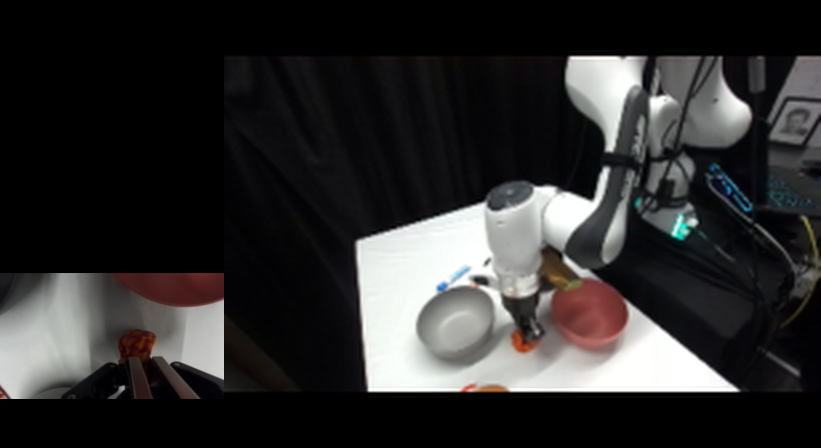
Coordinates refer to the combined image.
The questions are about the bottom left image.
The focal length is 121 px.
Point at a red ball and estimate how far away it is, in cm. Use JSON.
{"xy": [136, 344], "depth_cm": 13.1}
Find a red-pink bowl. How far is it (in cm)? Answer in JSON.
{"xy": [175, 286], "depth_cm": 13.3}
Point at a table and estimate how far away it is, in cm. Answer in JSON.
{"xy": [75, 339], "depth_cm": 16.9}
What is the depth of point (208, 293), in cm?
11.2
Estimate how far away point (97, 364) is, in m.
0.180
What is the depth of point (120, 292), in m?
0.154
